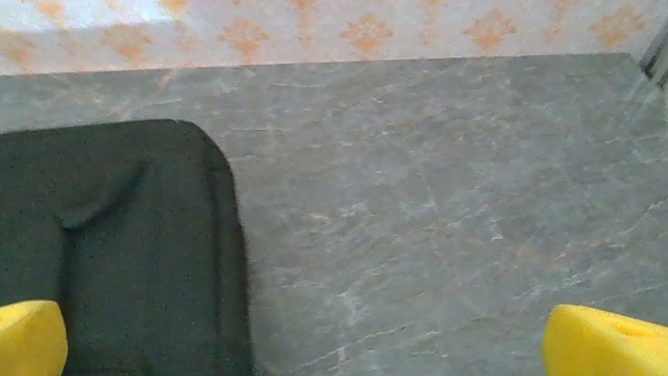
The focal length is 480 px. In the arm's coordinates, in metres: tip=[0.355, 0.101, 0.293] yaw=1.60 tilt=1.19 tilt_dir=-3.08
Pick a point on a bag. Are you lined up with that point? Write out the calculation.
Bag: at (66, 262)
Going straight down, the gripper lands: below the image
Offset right in the image ≈ -0.155 m
Offset up in the image ≈ 0.105 m
Image right, in the arm's axes = (cos(yaw), sin(yaw)) = (cos(1.60), sin(1.60)) = (-0.029, 1.000)
Image up, in the arm's axes = (-sin(yaw), cos(yaw)) = (-1.000, -0.029)
Move = offset right · image right + offset up · image up = -0.155 · (-0.029, 1.000) + 0.105 · (-1.000, -0.029) = (-0.101, -0.158) m
New position = tip + move = (0.355, 0.101) + (-0.101, -0.158) = (0.254, -0.057) m
Distance to move = √((-0.101)² + (-0.158)²) = 0.188 m
Lined up (within 0.02 m)? 0.188 ≥ 0.02, so no
